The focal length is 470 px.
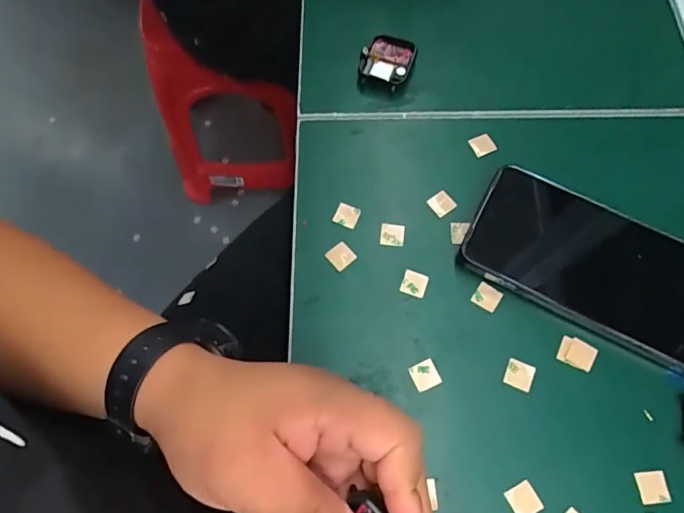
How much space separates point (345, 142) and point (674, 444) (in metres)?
0.27

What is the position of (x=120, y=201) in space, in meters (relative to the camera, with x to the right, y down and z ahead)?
(-0.691, -0.171, 1.468)

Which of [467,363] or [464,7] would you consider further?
[464,7]

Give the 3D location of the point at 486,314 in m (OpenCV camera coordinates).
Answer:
(0.089, 0.036, 0.291)

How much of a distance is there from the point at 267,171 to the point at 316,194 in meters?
0.72

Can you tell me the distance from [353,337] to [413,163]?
12.9 cm

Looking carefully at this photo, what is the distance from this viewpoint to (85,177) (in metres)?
1.49

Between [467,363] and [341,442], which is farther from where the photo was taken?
[467,363]

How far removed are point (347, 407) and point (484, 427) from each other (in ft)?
0.34

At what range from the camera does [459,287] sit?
297 mm

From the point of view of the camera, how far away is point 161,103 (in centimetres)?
95.2

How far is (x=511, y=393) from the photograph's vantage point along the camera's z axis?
27.3 centimetres

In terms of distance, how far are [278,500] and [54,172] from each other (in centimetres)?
168.1

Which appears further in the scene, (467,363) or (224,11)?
(224,11)

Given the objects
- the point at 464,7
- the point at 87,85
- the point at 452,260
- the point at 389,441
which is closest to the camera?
the point at 389,441

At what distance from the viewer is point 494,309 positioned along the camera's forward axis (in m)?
0.29

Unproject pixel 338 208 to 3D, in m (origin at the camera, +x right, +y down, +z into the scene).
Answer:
(-0.002, -0.032, 0.318)

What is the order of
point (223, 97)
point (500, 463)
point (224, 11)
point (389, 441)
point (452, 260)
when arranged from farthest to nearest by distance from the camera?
point (223, 97) > point (224, 11) > point (452, 260) > point (500, 463) > point (389, 441)

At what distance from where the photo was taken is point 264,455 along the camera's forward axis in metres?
0.20

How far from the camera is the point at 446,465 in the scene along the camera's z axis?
0.26m

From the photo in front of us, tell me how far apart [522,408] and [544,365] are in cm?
2.9

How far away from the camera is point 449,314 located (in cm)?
29.1

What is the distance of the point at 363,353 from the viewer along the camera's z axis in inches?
11.11
